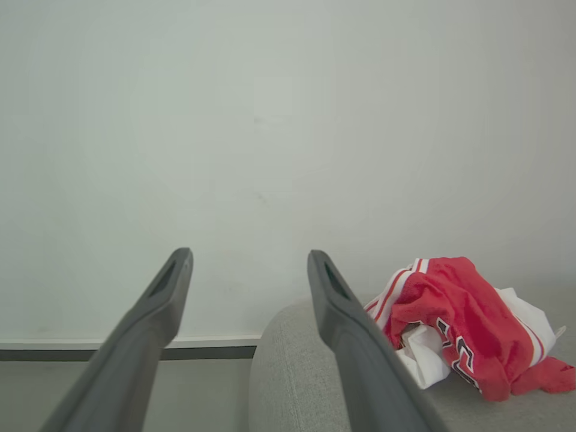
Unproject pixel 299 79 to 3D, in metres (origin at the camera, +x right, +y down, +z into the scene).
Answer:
(0.018, -0.254, 0.569)

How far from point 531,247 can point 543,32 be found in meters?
0.466

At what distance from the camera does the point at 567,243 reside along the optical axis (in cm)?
76.5

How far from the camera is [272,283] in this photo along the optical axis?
0.695 metres

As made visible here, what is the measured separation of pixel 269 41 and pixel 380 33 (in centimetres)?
20.2

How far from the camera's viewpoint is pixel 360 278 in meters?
0.726

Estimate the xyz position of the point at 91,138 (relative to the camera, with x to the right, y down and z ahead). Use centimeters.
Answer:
(-38.5, -15.3, 53.8)

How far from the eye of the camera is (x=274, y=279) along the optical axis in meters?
0.693

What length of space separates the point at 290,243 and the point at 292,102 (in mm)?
293

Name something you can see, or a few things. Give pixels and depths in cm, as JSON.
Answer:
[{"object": "light grey seat", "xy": [290, 371], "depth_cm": 33.3}]

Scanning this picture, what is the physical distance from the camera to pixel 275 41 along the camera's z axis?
1.780 ft

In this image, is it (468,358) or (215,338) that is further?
(215,338)

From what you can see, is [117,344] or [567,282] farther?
[567,282]

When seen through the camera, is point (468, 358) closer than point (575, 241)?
Yes

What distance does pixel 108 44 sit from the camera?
49.9cm

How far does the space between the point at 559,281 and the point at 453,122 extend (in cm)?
54.1

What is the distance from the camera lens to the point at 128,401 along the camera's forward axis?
5.3cm

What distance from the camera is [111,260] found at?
0.616 metres
